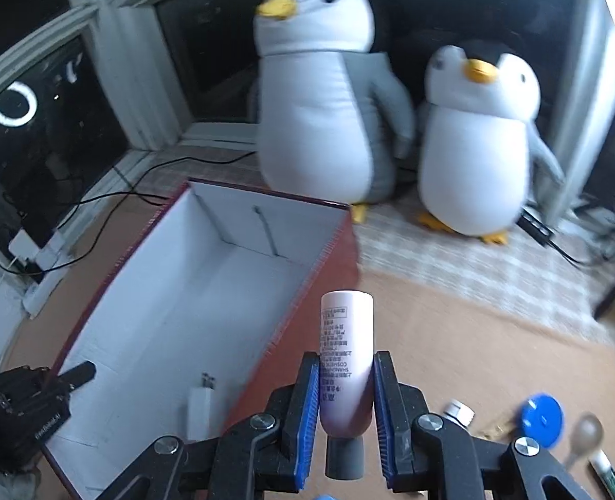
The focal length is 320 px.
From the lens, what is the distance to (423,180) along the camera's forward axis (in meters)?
0.314

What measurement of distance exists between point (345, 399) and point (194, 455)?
5.3 cm

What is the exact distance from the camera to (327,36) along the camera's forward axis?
0.246m

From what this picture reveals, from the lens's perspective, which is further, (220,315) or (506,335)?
(220,315)

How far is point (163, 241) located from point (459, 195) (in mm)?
301

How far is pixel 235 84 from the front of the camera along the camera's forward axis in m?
0.502

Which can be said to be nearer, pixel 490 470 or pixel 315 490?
pixel 490 470

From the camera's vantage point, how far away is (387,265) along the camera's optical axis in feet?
1.072

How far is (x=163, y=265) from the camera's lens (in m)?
0.317

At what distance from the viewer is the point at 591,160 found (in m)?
0.237

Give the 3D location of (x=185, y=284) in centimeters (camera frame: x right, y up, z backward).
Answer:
(-14.4, -3.7, -35.4)

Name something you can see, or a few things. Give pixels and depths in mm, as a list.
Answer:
- pink bottle [347,364]: 101 mm
- charger [201,408]: 229 mm

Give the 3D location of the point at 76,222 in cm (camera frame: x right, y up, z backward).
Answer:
(-45.7, 6.5, -50.4)

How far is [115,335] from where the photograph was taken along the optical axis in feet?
0.886

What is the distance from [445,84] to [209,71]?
44.4cm

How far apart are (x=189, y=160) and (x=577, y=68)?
0.608 meters

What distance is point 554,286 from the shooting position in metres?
0.267

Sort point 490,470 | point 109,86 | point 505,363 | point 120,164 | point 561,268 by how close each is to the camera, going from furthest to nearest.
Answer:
point 120,164 → point 109,86 → point 561,268 → point 505,363 → point 490,470
